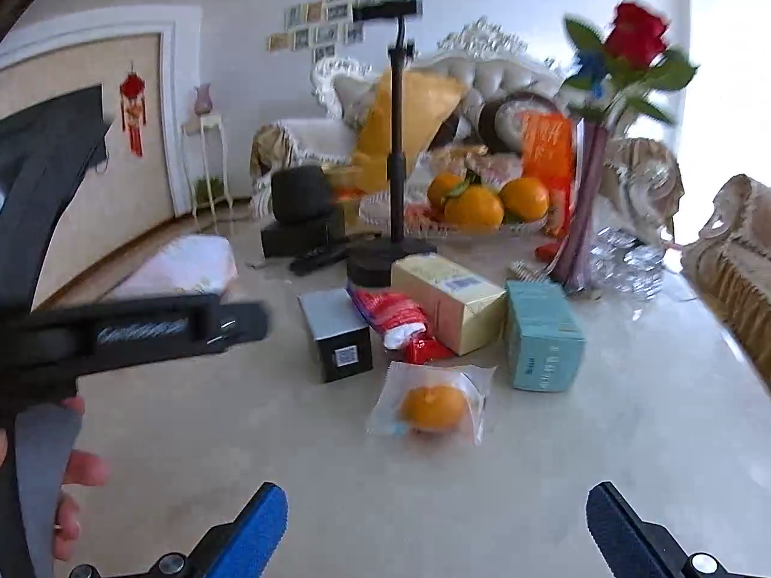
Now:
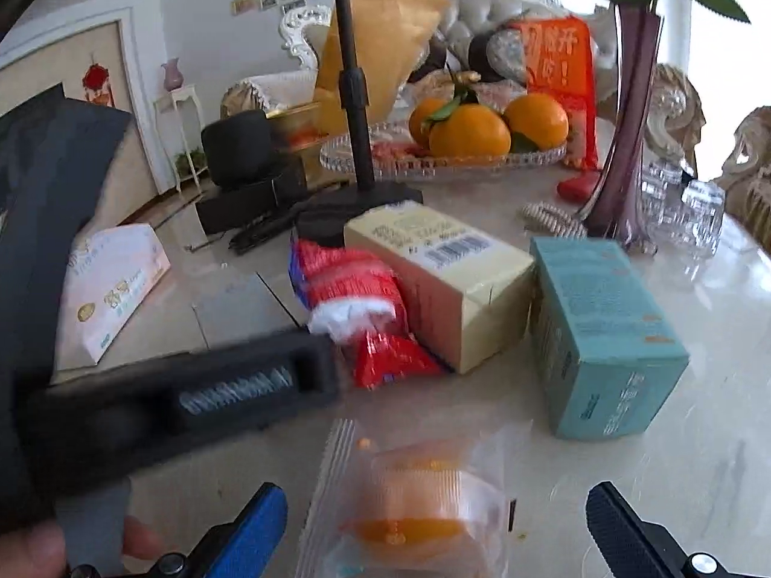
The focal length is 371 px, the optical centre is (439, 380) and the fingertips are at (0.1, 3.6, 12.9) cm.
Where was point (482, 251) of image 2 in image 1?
[477, 285]
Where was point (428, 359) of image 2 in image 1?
[441, 348]
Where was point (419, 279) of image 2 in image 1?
[440, 299]
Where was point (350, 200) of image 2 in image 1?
[386, 247]
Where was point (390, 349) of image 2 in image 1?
[423, 348]
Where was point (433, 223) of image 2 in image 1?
[448, 268]
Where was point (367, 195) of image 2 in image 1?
[397, 245]
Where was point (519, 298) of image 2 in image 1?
[496, 312]
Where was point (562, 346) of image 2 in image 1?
[516, 335]
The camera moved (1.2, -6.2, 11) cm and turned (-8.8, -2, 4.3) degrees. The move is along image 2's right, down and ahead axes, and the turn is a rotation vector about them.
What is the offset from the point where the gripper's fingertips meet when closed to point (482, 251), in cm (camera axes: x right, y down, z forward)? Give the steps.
Match in image 1: (477, 285)
Lens distortion: small
Corrected for the turn = (477, 285) rotated by (8.8, 2, -4.3) degrees = (483, 217)
Disparity in y = 217 - 251 = -34 px
Pixels from centre = 217 - 380 = -163 px
Depth = (focal length × move down - pixels from centre × move ahead) / disparity = (371 × (-6.2) - (-163) × 11) / (-34) = (-2300.2 - (-1793)) / (-34) = -507.2 / (-34) = 14.9 cm
Right of the camera ≈ 1.8 cm
Down from the camera ≈ -5.5 cm
Offset = (right, down, depth) - fingertips = (1.8, -5.5, 14.9) - (0.1, 3.6, 12.9) = (1.7, -9.1, 2.0) cm
Would the fingertips close on that exact spot? no
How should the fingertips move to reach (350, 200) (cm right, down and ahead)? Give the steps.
Match in image 1: (386, 247)
Lens distortion: too large to triangulate
Depth by eye ≈ 28.1 cm
Right of the camera ≈ -7.5 cm
Down from the camera ≈ -15.2 cm
Offset = (right, down, depth) - fingertips = (-7.5, -15.2, 28.1) - (0.1, 3.6, 12.9) = (-7.6, -18.8, 15.2) cm
Would the fingertips close on that exact spot? no
